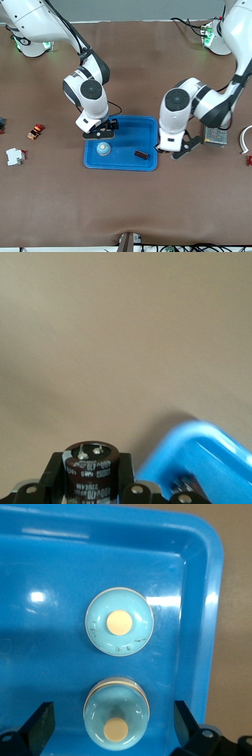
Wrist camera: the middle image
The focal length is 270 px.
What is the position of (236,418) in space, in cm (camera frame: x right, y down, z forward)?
(12.0, 4.4, 30.4)

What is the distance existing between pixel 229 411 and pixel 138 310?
5.83 inches

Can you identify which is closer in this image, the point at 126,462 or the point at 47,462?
the point at 126,462

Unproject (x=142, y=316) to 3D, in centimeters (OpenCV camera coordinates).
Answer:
(1.8, -6.7, 29.8)

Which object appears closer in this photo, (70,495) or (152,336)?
(70,495)

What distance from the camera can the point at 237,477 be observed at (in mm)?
301

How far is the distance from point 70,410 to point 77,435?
0.094ft

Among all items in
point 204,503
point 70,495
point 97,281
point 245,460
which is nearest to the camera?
point 204,503

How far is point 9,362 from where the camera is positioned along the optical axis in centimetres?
29.0

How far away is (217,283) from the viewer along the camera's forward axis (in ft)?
0.995

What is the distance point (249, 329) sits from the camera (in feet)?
1.002

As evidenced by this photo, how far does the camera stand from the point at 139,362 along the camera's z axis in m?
0.298

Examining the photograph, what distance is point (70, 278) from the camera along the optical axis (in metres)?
0.294

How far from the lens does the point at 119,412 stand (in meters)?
0.297

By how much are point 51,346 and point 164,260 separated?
156 mm

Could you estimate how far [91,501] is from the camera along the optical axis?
13.3 centimetres

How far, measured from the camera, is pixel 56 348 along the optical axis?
29.3 centimetres

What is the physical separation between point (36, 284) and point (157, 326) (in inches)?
5.49

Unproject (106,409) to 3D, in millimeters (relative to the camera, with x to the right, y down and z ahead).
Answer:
(-21, 34, 296)

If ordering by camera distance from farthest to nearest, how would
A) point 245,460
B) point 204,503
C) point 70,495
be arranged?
point 245,460
point 70,495
point 204,503

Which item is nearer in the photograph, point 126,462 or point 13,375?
point 126,462

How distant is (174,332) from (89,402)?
0.120m

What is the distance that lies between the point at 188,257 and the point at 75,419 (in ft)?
0.709
